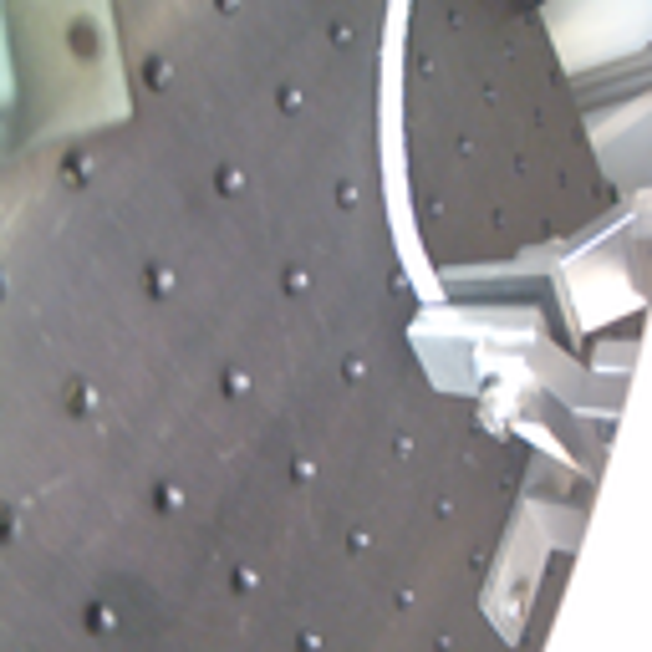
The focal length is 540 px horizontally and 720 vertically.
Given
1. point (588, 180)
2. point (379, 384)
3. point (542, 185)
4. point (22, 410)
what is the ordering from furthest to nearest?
1. point (588, 180)
2. point (542, 185)
3. point (379, 384)
4. point (22, 410)

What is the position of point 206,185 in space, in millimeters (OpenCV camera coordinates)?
(-27, -25, 121)

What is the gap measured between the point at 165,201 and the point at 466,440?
0.112 m

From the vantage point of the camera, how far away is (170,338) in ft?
0.379

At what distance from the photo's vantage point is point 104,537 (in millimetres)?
105

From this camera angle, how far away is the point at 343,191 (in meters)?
0.148

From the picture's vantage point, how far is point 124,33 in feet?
0.359

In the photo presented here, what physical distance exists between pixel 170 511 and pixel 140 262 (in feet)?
0.136

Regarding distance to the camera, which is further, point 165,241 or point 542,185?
point 542,185

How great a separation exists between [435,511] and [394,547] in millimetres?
19

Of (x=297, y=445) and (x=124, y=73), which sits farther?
(x=297, y=445)

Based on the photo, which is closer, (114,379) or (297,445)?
(114,379)

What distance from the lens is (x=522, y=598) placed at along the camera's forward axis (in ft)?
0.598

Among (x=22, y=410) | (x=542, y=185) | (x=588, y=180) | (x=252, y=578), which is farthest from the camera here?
(x=588, y=180)

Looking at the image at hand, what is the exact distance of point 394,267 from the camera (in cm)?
15.6

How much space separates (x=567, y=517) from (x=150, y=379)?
0.148 m

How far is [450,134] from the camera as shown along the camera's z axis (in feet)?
0.568

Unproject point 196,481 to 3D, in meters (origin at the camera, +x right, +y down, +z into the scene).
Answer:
(-0.028, 0.026, 0.118)

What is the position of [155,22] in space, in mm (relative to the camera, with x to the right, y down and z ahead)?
(-38, -53, 114)

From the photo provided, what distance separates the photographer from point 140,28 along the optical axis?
0.112 meters

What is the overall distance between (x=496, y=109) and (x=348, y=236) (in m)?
0.085

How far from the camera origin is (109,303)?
0.107 m

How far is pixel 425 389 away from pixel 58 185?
11.1 cm
